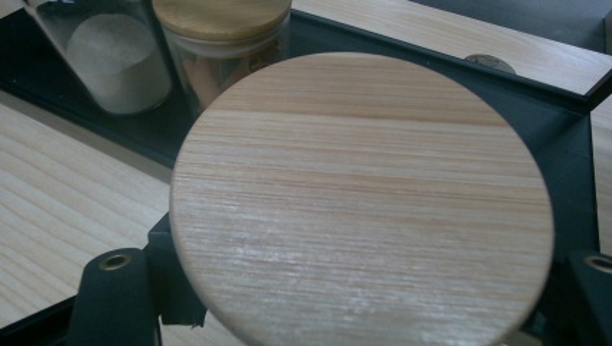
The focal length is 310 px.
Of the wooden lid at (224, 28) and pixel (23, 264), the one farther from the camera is pixel (23, 264).
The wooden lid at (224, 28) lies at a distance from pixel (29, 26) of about 26 cm.
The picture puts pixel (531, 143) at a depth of 22 cm.
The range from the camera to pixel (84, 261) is 18 cm.
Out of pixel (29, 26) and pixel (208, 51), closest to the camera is pixel (208, 51).
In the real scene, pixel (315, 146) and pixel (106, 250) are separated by 18 cm, point to point.
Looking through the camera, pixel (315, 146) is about 6 cm away.
